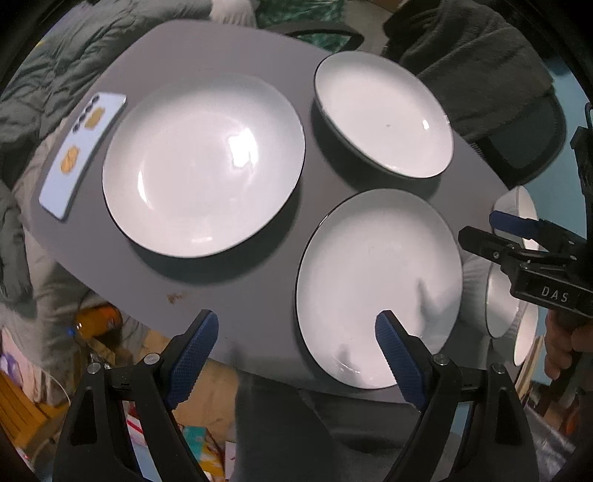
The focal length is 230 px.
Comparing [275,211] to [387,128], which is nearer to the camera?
[275,211]

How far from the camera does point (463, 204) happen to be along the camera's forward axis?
0.717 feet

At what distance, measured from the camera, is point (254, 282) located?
17.1 centimetres

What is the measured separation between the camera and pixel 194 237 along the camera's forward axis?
163 mm

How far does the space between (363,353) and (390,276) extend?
0.073m

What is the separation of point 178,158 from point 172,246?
77 mm

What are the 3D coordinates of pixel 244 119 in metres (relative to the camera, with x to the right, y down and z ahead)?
(-0.045, -0.116, 0.179)

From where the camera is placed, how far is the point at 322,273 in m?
0.180

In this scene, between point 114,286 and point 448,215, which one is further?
point 448,215

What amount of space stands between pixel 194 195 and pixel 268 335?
126 mm

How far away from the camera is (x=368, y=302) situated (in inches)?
7.29

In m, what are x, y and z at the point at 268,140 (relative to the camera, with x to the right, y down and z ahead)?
(-0.023, -0.094, 0.180)

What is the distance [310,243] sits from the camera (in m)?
0.172

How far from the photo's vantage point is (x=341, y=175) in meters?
0.193

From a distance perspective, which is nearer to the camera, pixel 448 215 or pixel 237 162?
pixel 237 162

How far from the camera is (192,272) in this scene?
165 millimetres

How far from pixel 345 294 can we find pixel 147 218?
174 millimetres

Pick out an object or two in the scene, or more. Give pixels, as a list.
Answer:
- grey tabletop (230, 48)
- pale blue phone (82, 154)
